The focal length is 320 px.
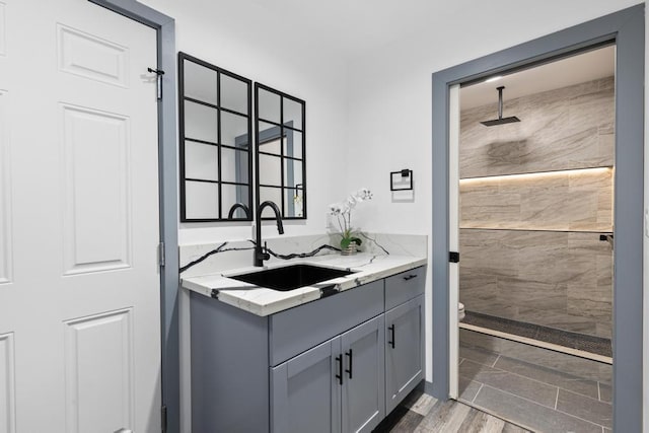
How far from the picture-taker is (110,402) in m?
1.30

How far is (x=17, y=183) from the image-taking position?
1.11 m

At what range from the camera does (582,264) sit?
2953 millimetres

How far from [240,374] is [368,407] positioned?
0.70m

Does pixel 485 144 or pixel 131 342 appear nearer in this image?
pixel 131 342

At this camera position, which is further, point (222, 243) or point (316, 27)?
point (316, 27)

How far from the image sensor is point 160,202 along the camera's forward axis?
1453 mm

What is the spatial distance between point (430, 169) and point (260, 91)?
1.15 m

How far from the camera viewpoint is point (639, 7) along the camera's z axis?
140 centimetres

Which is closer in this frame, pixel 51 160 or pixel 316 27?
pixel 51 160

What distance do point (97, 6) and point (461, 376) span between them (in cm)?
293

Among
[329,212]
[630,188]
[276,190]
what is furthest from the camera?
[329,212]

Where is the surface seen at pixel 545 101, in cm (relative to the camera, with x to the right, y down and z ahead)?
(215, -112, 308)

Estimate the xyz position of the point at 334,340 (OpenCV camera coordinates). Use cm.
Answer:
(4, 54, 137)

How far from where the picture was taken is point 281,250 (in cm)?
194

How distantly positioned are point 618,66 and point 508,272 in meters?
2.40

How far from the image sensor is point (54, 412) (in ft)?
3.85

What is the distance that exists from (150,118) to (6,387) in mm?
1127

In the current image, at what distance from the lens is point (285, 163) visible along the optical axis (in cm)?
201

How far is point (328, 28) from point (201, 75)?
0.99 metres

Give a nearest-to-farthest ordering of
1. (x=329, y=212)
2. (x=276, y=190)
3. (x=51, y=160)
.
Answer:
(x=51, y=160)
(x=276, y=190)
(x=329, y=212)

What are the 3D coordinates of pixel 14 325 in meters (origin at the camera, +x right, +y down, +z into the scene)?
(-1.08, 0.38, 1.10)

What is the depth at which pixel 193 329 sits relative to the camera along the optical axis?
4.89ft
